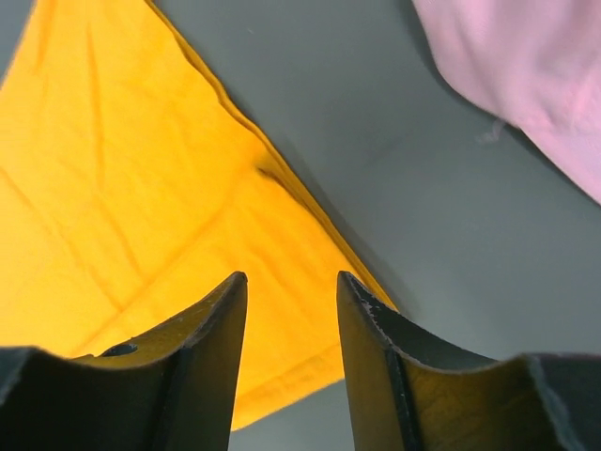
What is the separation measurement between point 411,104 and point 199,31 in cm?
12.5

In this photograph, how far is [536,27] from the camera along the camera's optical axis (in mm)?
110

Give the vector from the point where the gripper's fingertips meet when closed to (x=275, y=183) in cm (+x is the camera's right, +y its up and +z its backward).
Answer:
(-1.1, 4.6, -6.4)

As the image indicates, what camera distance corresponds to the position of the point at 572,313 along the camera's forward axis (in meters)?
0.180

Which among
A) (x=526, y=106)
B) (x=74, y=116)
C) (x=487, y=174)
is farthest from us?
(x=74, y=116)

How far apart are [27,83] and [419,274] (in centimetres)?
29.4

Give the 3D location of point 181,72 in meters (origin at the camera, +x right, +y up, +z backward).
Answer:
(-0.070, 0.091, -0.214)

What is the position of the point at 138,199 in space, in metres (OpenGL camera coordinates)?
(-0.111, 0.020, -0.250)

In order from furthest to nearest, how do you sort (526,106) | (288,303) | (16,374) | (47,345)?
(47,345), (288,303), (526,106), (16,374)

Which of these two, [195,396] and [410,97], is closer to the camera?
[195,396]

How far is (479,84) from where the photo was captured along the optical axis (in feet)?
0.460

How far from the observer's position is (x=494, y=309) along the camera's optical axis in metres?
0.192

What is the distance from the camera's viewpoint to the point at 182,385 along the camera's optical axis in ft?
0.210

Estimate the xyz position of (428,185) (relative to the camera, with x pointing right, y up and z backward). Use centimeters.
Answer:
(6.5, 2.2, -18.7)

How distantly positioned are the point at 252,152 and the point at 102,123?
112mm

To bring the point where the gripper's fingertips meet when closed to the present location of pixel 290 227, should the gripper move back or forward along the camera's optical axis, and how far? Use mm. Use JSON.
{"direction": "forward", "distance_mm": 64}

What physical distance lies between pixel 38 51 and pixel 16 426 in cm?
29.7

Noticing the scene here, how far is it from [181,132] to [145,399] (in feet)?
0.653

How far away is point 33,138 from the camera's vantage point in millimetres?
270

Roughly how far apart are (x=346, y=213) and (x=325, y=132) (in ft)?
0.149

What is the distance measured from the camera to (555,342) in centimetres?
18.6

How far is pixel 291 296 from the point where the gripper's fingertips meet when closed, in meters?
0.081

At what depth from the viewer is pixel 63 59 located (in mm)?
241

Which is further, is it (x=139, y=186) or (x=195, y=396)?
(x=139, y=186)

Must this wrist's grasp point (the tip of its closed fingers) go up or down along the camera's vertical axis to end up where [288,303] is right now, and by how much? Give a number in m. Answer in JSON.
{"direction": "down", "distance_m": 0.027}

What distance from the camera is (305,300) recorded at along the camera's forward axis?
22.3cm

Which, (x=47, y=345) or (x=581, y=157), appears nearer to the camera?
(x=581, y=157)
